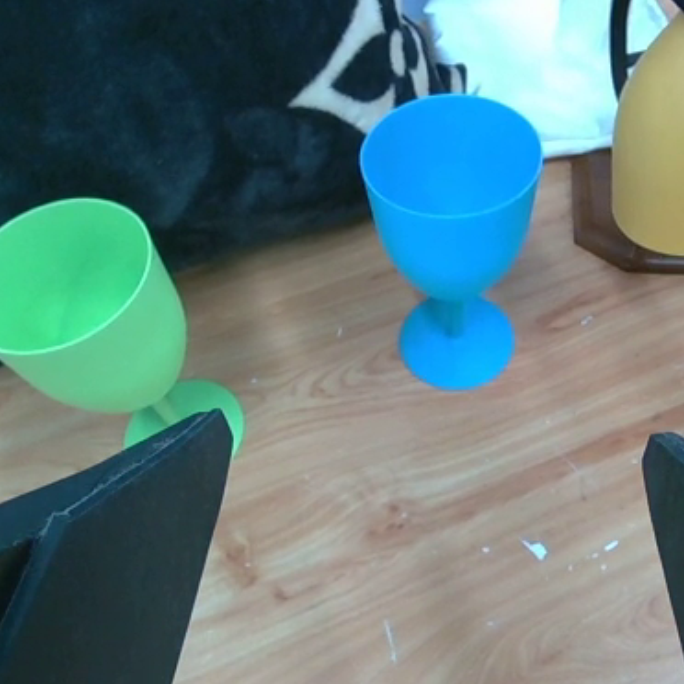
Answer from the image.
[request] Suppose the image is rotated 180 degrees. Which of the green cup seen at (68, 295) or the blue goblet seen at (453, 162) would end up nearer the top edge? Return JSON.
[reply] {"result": "the green cup"}
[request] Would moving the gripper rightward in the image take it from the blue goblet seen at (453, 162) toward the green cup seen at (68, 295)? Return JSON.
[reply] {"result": "no"}
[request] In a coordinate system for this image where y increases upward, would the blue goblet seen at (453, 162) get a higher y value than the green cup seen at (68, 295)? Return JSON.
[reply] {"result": "yes"}
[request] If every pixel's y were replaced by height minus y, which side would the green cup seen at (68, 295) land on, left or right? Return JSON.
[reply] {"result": "left"}
